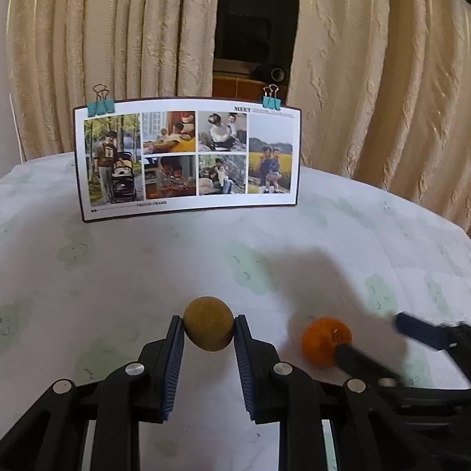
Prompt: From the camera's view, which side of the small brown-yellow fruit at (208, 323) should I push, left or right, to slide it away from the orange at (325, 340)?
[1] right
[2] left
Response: 1

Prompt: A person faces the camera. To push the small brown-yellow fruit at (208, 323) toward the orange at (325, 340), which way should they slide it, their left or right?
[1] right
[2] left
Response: 2

